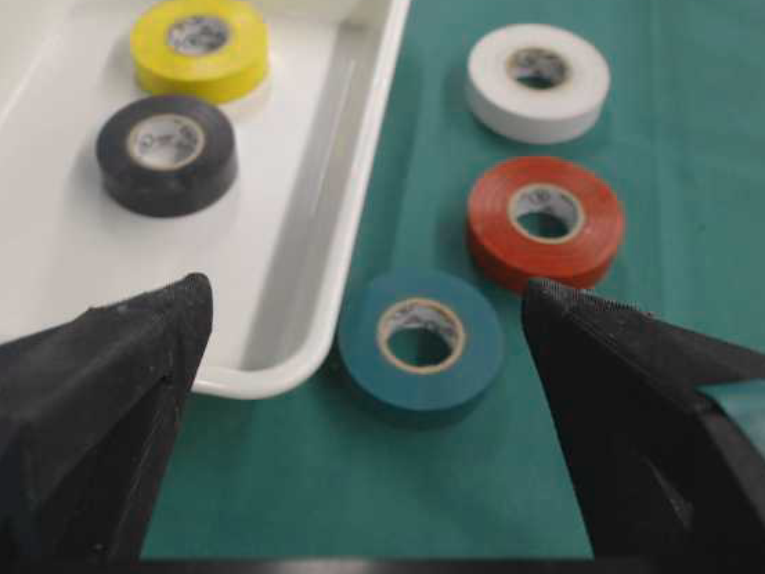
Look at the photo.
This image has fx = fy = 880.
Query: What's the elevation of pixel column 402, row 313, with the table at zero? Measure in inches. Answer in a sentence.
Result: Its height is 0.6 inches.
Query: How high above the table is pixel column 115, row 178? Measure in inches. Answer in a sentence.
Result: It's 1.0 inches up.
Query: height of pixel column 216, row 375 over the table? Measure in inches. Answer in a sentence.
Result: It's 1.7 inches up.
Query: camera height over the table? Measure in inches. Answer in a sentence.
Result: It's 13.1 inches up.
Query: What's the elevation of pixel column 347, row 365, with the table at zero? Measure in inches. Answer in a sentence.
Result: It's 0.7 inches up.
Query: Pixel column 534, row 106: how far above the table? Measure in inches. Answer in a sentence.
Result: Its height is 0.7 inches.
